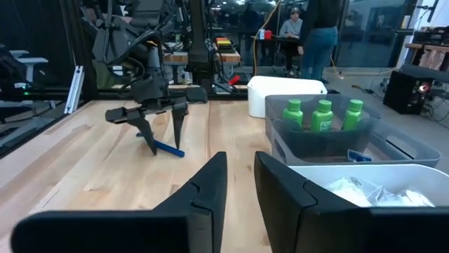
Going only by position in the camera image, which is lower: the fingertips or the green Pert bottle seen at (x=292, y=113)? the fingertips
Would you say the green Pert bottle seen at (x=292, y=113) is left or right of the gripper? right
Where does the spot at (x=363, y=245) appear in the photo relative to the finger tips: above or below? below
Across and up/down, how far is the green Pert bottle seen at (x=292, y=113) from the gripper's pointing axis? 113 millimeters right, 70 millimeters down
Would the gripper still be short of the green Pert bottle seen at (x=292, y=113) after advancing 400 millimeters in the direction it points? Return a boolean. false
